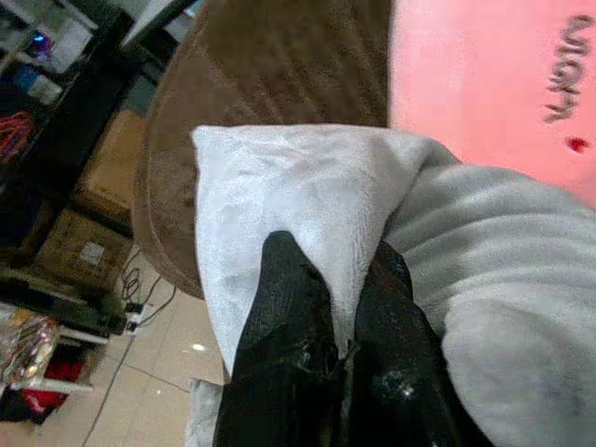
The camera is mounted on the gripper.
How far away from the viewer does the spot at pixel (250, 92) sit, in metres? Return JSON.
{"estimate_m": 0.500}
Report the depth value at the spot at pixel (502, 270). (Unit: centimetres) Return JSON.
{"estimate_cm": 9.3}
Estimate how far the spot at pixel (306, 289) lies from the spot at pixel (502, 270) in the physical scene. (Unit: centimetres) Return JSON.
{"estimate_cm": 5.6}
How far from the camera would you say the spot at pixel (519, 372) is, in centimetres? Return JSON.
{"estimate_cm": 6.6}
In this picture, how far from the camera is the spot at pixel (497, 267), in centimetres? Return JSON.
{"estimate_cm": 9.4}
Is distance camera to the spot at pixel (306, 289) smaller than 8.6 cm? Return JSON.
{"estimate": true}
